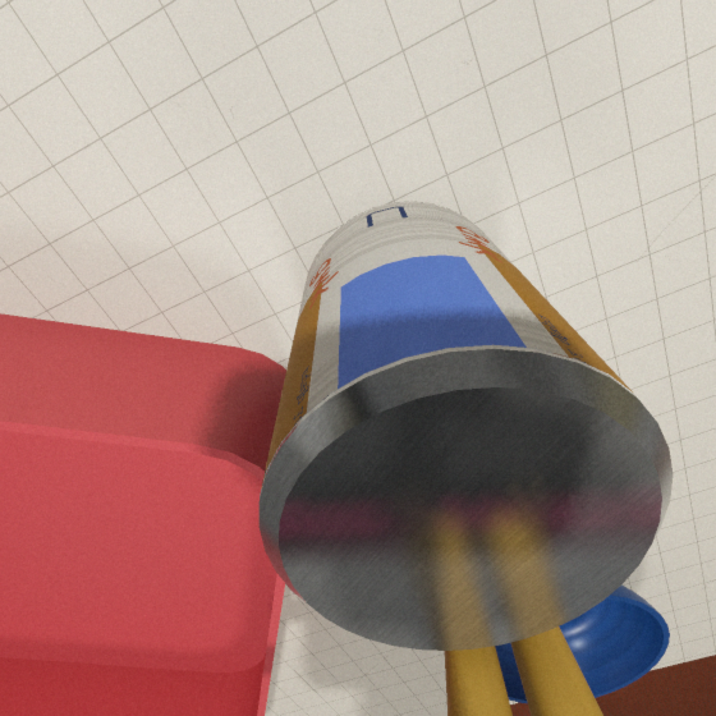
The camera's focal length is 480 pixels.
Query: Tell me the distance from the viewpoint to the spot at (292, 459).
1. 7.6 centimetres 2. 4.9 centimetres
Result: 1
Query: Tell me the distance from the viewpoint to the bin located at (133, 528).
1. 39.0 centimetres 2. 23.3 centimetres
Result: 2
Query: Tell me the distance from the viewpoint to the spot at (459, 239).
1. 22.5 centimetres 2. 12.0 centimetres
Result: 2
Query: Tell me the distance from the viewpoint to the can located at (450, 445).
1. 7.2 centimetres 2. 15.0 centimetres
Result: 1
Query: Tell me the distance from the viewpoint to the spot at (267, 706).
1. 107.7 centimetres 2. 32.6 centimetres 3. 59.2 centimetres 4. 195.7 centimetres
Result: 2
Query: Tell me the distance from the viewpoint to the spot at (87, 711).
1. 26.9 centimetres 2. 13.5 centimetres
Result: 1
